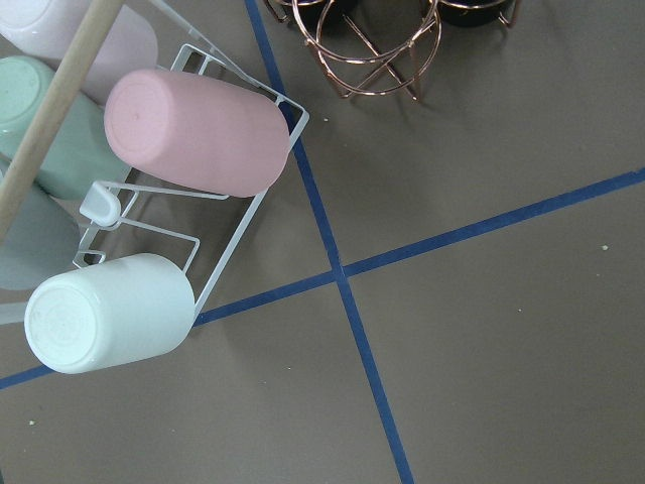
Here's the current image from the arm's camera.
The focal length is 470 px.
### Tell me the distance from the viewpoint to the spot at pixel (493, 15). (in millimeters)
~354 mm.

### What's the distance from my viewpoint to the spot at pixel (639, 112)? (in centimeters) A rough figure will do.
~34 cm.

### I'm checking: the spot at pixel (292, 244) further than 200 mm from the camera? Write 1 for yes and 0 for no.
1

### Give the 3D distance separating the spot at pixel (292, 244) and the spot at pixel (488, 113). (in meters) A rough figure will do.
~0.19 m.

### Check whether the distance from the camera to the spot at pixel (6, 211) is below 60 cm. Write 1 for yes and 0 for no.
1

